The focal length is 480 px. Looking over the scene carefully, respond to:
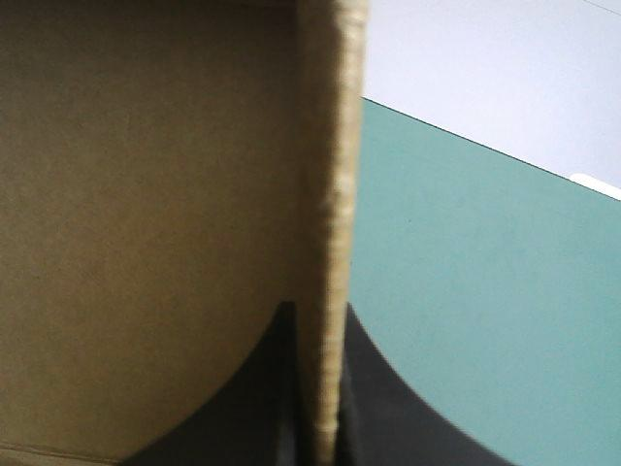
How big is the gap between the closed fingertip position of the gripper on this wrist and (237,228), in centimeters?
5.2

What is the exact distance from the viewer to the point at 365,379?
84 millimetres

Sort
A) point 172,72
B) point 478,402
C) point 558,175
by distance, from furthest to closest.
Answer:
point 558,175 → point 478,402 → point 172,72

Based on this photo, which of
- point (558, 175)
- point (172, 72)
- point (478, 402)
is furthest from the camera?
point (558, 175)

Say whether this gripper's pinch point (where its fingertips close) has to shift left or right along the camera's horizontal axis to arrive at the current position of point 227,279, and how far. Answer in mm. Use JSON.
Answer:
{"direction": "left", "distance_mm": 29}

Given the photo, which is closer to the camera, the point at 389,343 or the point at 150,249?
the point at 150,249

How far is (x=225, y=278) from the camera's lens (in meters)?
0.163

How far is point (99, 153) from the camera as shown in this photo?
154 millimetres

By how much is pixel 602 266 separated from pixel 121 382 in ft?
1.772

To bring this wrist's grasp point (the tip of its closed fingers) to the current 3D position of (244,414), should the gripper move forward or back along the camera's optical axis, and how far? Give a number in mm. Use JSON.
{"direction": "back", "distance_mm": 50}

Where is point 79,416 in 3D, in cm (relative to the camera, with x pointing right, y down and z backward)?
(-8.4, 7.5, -17.6)

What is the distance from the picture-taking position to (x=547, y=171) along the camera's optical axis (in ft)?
1.929

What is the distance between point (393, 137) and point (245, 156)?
1.471ft

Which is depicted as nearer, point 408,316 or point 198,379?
point 198,379

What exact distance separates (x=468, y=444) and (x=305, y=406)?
0.032 metres

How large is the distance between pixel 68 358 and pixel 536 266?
0.490 metres

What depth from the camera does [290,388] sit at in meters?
0.081

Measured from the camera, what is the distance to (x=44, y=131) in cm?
15.3

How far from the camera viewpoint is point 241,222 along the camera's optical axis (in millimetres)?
159

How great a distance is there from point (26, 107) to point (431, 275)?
0.430 m

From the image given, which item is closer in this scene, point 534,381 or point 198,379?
point 198,379

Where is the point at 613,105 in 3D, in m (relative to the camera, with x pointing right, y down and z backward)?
(0.408, -0.141, -0.649)

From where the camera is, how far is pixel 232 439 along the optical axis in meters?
0.065

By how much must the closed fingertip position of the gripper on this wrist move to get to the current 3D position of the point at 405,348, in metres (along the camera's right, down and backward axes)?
(0.092, 0.103, -0.348)

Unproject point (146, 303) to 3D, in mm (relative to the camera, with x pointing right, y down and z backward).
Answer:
(-56, 32, -167)

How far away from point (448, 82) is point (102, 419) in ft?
1.875

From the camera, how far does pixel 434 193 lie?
55.3 cm
